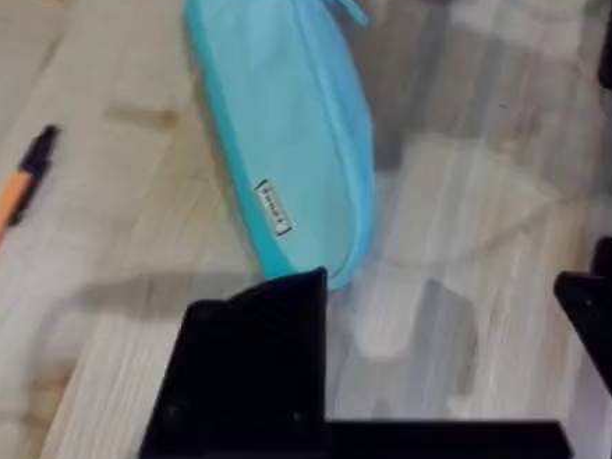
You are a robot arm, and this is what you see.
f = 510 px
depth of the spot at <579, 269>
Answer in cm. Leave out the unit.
36.8
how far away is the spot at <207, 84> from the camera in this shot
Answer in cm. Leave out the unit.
32.3
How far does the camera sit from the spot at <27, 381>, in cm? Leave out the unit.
29.5
